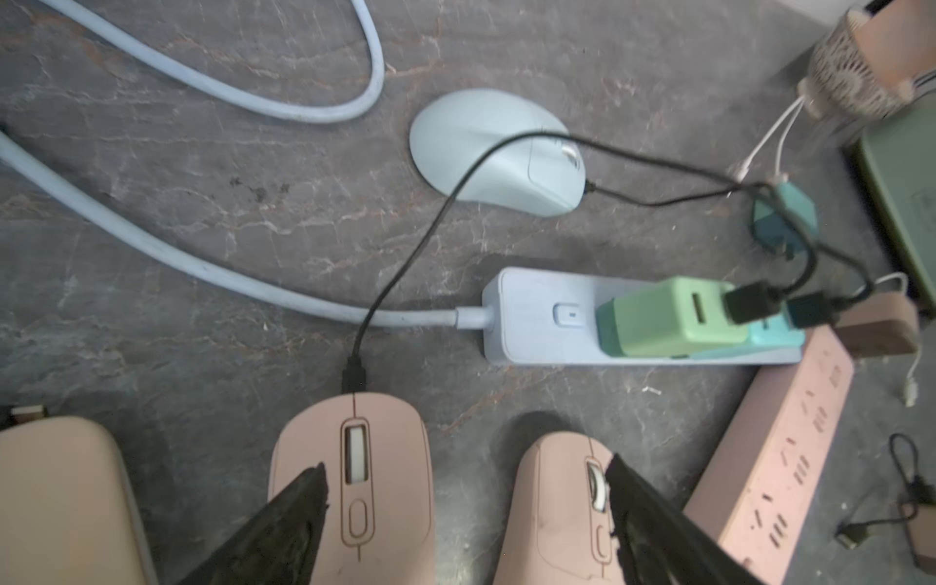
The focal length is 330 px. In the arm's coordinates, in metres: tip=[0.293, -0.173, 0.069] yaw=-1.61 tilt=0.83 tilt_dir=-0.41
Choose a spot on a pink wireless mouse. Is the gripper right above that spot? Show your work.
Pink wireless mouse: at (379, 445)
Going straight down, the gripper lands at: (429, 458)
Error right in the image ≈ -0.019 m
Error up in the image ≈ 0.004 m
Image right, in the arm's axes = (cos(yaw), sin(yaw)) = (cos(-1.61), sin(-1.61)) = (-0.039, -0.999)
Image up, in the arm's axes = (-sin(yaw), cos(yaw)) = (0.999, -0.039)
Move = error right × image right + error up × image up = -0.019 × (-0.039, -0.999) + 0.004 × (0.999, -0.039) = (0.005, 0.019) m
Target = tip + move = (0.293, -0.173) + (0.005, 0.019) = (0.298, -0.154) m
Length of the move = √(0.005² + 0.019²) = 0.01965 m
Lined up (within 0.02 m)? 0.01965 < 0.02, so yes
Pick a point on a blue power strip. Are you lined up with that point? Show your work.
Blue power strip: at (537, 324)
Going straight down, the gripper lands at: (429, 458)
Error right in the image ≈ 0.052 m
Error up in the image ≈ 0.053 m
Image right, in the arm's axes = (cos(yaw), sin(yaw)) = (cos(-1.61), sin(-1.61)) = (-0.039, -0.999)
Image up, in the arm's axes = (-sin(yaw), cos(yaw)) = (0.999, -0.039)
Move = error right × image right + error up × image up = 0.052 × (-0.039, -0.999) + 0.053 × (0.999, -0.039) = (0.051, -0.054) m
Target = tip + move = (0.293, -0.173) + (0.051, -0.054) = (0.344, -0.227) m
Length of the move = √(0.051² + (-0.054)²) = 0.074 m
Lined up (within 0.02 m)? 0.074 ≥ 0.02, so no
